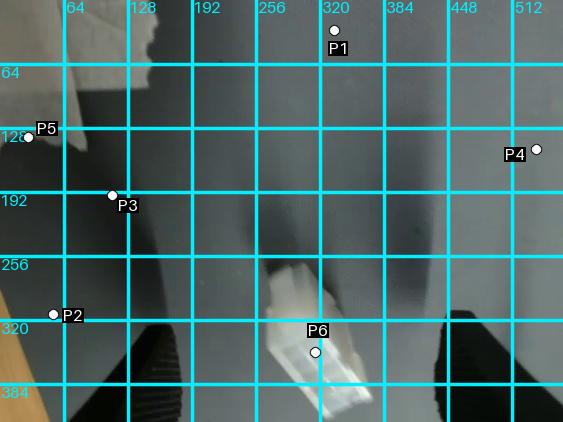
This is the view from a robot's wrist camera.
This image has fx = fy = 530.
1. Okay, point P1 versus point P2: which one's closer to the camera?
point P1
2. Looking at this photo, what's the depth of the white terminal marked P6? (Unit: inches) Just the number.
4.3
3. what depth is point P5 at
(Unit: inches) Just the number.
4.4
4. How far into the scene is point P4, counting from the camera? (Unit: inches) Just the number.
4.6
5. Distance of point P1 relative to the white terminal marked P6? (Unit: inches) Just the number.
2.5
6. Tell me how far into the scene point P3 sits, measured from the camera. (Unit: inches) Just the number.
4.7
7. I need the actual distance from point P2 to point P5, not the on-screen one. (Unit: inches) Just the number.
1.8
